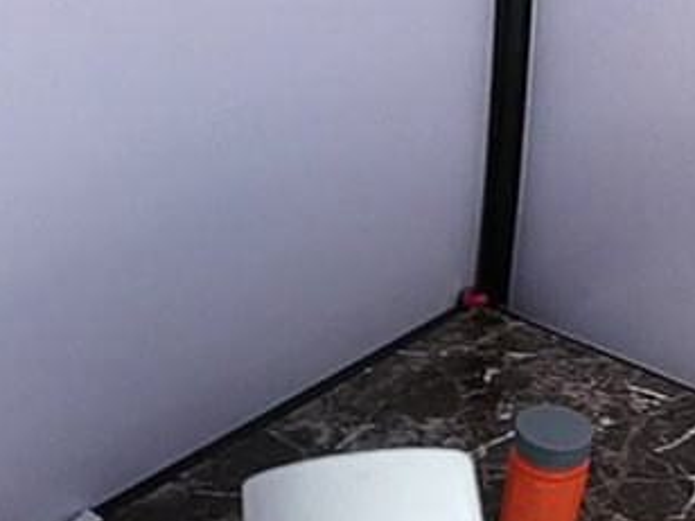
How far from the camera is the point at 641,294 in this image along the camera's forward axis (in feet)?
2.614

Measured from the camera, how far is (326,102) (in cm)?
65.4

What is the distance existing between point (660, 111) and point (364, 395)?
0.407 metres

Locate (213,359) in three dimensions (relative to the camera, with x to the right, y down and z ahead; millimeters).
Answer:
(-112, 82, 635)

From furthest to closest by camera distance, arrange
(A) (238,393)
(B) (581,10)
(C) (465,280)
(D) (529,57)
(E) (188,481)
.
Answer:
(C) (465,280), (D) (529,57), (B) (581,10), (A) (238,393), (E) (188,481)

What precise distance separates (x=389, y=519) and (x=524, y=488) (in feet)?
1.404

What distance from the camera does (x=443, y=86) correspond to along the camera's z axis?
763 millimetres

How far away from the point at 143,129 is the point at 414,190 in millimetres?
319

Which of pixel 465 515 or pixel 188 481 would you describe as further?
pixel 188 481

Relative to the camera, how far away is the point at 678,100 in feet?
2.320

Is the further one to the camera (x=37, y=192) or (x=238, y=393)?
(x=238, y=393)

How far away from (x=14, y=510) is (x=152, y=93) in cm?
32.1

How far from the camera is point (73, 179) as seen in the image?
1.639 feet

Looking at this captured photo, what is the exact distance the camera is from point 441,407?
68.1 centimetres

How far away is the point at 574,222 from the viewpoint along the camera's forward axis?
83.5 cm

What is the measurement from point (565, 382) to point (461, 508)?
66.9 cm

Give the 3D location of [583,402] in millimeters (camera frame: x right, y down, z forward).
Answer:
(218, 128, 684)

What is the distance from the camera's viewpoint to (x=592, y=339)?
0.857 meters

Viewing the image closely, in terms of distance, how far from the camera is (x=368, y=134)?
701 millimetres

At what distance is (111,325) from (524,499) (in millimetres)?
318

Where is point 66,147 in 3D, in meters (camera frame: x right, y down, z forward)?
(-0.185, -0.078, 0.490)

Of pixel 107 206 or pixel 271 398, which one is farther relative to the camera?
pixel 271 398

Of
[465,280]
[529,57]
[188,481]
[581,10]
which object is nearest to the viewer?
[188,481]
